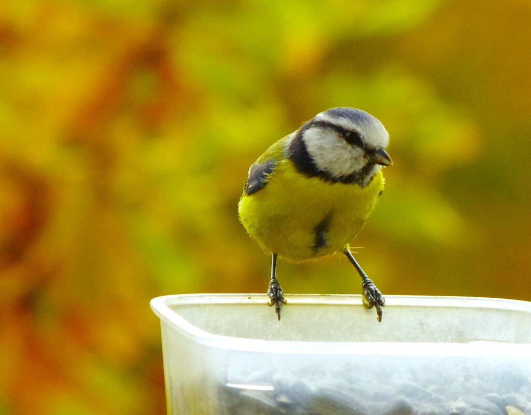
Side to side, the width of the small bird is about 4cm.
